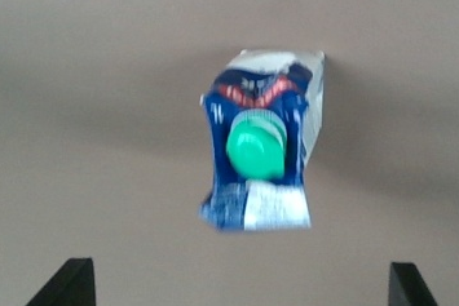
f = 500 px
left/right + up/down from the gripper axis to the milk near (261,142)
Go 0.002 m to the right and 0.022 m up.

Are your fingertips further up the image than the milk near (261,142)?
No.

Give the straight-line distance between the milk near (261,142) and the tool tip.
It measures 0.103 m.

